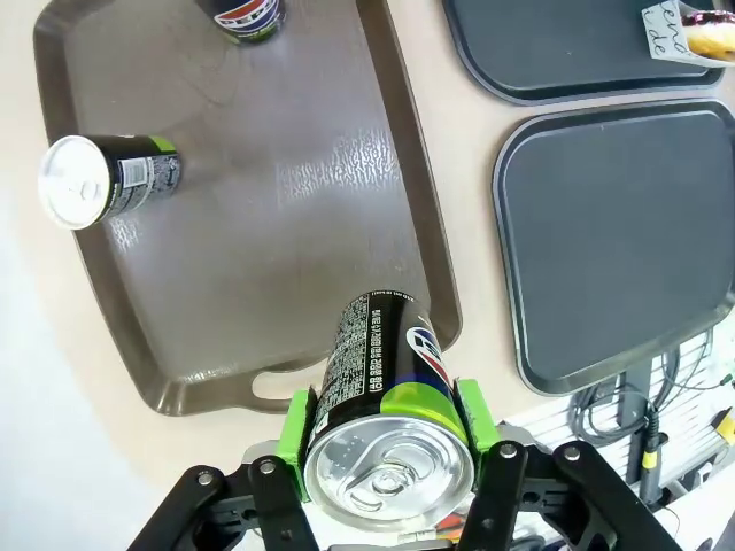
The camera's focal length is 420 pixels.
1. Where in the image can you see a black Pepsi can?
(386, 380)
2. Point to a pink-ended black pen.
I can't tell, because I don't see any pink-ended black pen.
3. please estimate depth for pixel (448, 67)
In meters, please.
0.291 m.
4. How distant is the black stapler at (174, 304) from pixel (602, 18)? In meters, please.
I don't see a black stapler.
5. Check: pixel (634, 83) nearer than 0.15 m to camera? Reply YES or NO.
NO.
